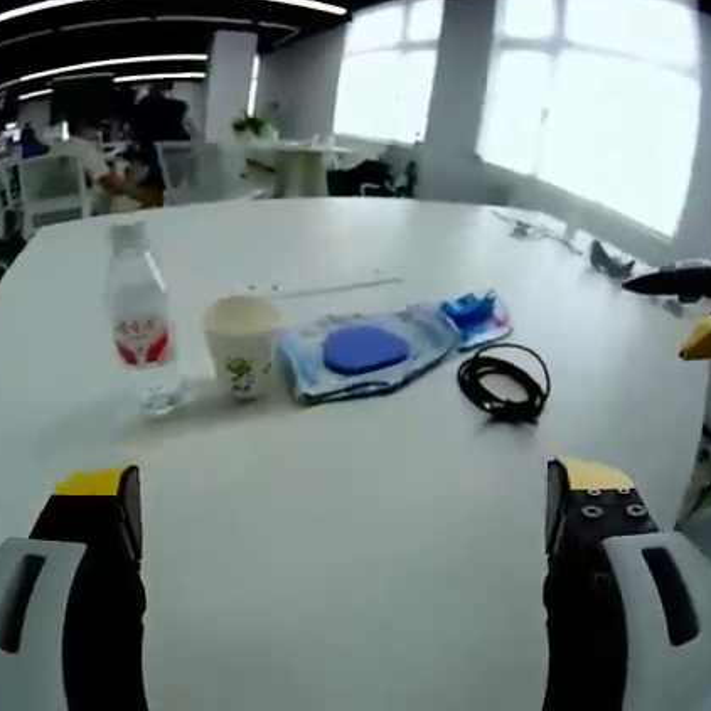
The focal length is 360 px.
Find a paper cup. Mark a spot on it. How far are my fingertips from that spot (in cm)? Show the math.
Where the fingertips would meet: pixel (327, 453), depth ≈ 12.4 cm
Paper cup: pixel (243, 347), depth ≈ 29.1 cm
Ahead = object depth − fingertip depth = 29.1 − 12.4 = 16.7 cm
Right of the fingertips ≈ -7.3 cm
Down from the fingertips ≈ -2.3 cm
Total distance = √(ahead² + right² + down²) = √(16.7² + (-7.3)² + (-2.3)²) = 18.4 cm
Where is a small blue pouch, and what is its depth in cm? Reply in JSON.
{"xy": [474, 310], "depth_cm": 48.8}
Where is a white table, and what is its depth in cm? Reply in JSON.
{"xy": [314, 526], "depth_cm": 22.5}
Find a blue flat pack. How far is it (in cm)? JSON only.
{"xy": [363, 356], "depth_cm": 39.2}
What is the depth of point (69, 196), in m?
1.758
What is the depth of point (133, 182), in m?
1.903
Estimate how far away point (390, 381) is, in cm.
36.2
